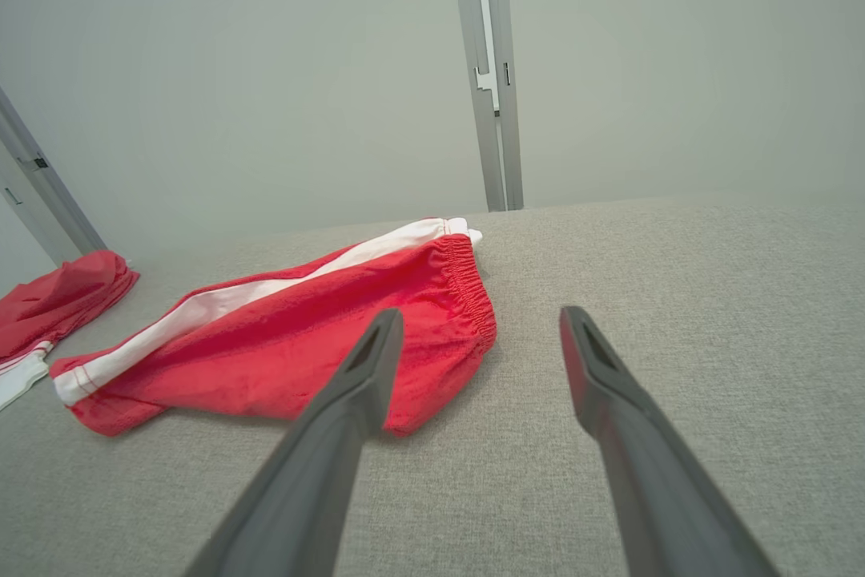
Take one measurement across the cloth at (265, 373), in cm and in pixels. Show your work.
True size ≈ 28.1 cm
Edges: (91, 428), (490, 303)
Size in the image = √((490 - 91)² + (428 - 303)²) = 418 px
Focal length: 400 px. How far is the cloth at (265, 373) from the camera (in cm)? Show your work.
Depth = focal length × true size / size in the image = 400 × 28.1 / 418 = 26.9 cm
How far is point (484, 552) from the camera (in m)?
0.183
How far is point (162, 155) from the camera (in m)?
0.823
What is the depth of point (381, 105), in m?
0.724
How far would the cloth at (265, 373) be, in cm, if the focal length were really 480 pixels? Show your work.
Depth = focal length × true size / size in the image = 480 × 28.1 / 418 = 32.3 cm
